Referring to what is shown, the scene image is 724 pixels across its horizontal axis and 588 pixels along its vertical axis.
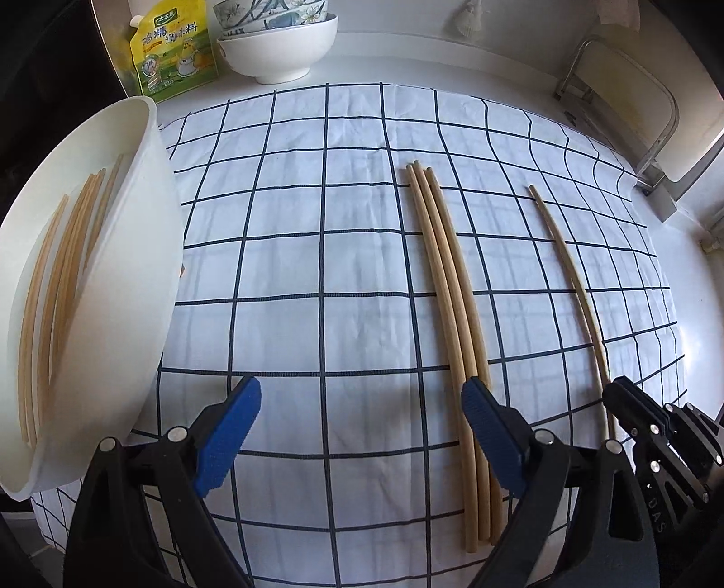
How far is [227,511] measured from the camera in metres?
0.097

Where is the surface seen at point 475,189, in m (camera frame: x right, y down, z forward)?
(0.081, -0.081, 0.174)

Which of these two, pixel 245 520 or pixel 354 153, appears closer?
pixel 245 520

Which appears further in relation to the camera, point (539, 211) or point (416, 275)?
point (539, 211)

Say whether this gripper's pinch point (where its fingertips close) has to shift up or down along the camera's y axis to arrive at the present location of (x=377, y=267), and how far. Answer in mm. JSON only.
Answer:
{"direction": "up", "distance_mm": 54}

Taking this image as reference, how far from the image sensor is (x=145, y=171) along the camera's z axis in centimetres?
7.8

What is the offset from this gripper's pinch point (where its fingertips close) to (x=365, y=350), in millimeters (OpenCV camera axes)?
(2, -13, 0)

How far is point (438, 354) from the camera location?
132 mm

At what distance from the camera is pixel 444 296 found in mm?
139

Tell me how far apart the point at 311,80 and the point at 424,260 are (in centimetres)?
26.0

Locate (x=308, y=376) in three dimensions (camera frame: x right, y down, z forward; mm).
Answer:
(-24, 34, 125)

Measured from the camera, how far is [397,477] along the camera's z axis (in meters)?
0.110

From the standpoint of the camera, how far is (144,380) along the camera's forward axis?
10.0 centimetres

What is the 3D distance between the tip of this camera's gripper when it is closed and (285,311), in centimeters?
4.9

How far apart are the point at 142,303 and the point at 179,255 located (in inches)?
1.95

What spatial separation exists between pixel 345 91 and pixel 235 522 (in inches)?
12.19

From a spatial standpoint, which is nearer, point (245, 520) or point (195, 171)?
point (245, 520)

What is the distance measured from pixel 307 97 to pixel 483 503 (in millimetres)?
311

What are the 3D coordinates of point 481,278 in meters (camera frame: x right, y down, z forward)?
(0.069, -0.014, 0.148)

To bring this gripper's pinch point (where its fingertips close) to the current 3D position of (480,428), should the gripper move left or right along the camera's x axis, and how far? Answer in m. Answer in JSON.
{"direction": "right", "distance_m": 0.046}

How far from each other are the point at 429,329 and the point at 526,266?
8.2 cm

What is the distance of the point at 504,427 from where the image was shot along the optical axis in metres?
0.075

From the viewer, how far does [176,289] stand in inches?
5.02

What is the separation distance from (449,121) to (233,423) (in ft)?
0.845

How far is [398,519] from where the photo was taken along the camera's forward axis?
10.2cm

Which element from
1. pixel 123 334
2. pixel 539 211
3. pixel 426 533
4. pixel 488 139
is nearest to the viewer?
pixel 123 334

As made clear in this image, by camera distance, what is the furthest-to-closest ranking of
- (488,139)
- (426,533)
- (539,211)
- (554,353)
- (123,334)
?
(488,139), (539,211), (554,353), (426,533), (123,334)
